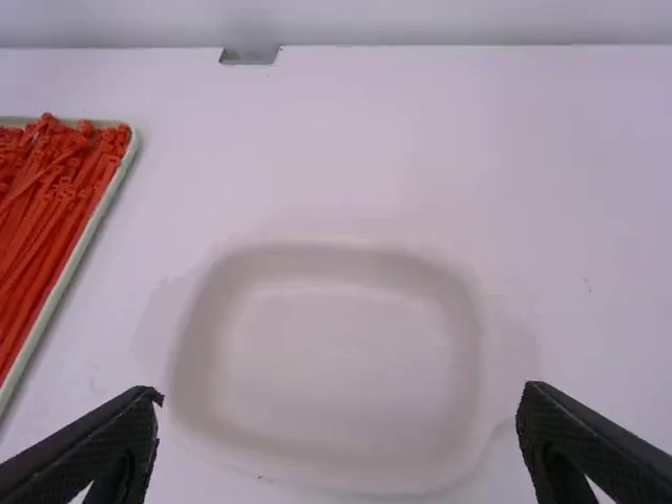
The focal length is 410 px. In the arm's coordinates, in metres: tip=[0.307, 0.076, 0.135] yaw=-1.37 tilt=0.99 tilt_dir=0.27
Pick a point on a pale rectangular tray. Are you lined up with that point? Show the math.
Pale rectangular tray: pixel (7, 387)
Going straight down, the gripper lands at: (372, 461)
Offset right in the picture: about -0.248 m
Offset up in the picture: about 0.047 m
Picture right, in the arm's axes = (cos(yaw), sin(yaw)) = (cos(-1.37), sin(-1.37)) = (0.199, -0.980)
Picture up, in the arm's axes = (-sin(yaw), cos(yaw)) = (0.980, 0.199)
Move = offset right * picture right + offset up * picture up = -0.248 * (0.199, -0.980) + 0.047 * (0.980, 0.199) = (-0.003, 0.252) m
Target = tip + move = (0.307, 0.076) + (-0.003, 0.252) = (0.304, 0.328) m
Distance to move = sqrt((-0.003)^2 + 0.252^2) = 0.252 m
Lined up (within 0.02 m)? 0.252 >= 0.02, so no
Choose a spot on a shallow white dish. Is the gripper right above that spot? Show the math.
Shallow white dish: pixel (341, 366)
Going straight down, the gripper lands at: (372, 461)
Offset right in the picture: about -0.018 m
Offset up in the picture: about 0.057 m
Picture right, in the arm's axes = (cos(yaw), sin(yaw)) = (cos(-1.37), sin(-1.37)) = (0.199, -0.980)
Picture up, in the arm's axes = (-sin(yaw), cos(yaw)) = (0.980, 0.199)
Move = offset right * picture right + offset up * picture up = -0.018 * (0.199, -0.980) + 0.057 * (0.980, 0.199) = (0.052, 0.029) m
Target = tip + move = (0.307, 0.076) + (0.052, 0.029) = (0.359, 0.105) m
Distance to move = sqrt(0.052^2 + 0.029^2) = 0.060 m
Lined up (within 0.02 m)? 0.060 >= 0.02, so no
